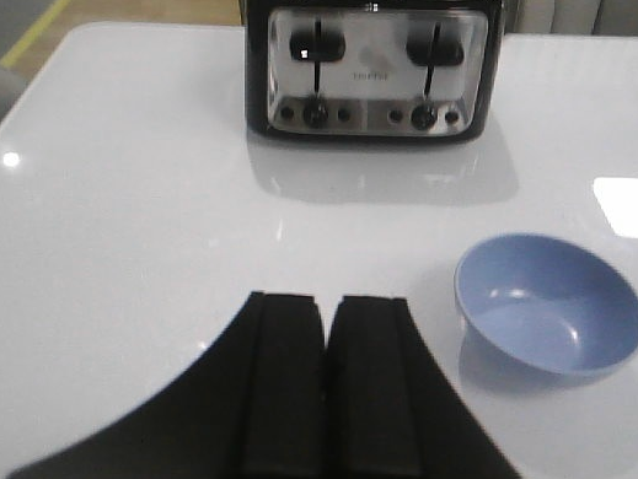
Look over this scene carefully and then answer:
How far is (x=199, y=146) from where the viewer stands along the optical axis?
2.175 feet

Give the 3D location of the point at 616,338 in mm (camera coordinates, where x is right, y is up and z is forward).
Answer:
(216, -71, 443)

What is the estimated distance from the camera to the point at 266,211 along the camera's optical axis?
587 mm

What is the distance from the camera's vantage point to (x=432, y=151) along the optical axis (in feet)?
2.196

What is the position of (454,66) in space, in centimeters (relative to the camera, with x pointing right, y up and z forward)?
(13.4, 17.1, 58.7)

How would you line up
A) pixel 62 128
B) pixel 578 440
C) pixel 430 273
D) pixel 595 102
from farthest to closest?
1. pixel 595 102
2. pixel 62 128
3. pixel 430 273
4. pixel 578 440

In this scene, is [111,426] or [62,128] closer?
[111,426]

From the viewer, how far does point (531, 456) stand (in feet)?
1.360

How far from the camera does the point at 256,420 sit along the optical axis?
0.082m

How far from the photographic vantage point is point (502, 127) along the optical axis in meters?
0.710

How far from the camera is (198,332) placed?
0.481 metres

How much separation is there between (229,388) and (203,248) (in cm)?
47.1

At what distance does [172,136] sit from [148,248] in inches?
7.05

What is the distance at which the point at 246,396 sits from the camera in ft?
0.279

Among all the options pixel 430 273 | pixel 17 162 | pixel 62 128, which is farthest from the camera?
pixel 62 128

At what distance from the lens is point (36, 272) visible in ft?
1.718

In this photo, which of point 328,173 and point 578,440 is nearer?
point 578,440

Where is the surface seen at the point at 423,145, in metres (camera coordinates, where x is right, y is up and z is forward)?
(0.118, 0.106, 0.672)

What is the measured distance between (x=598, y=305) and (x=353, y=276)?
196 mm

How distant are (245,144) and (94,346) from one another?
28.8cm

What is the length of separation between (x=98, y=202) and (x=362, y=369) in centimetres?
54.8

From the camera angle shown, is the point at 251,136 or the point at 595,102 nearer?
the point at 251,136

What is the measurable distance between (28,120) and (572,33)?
115.7 centimetres
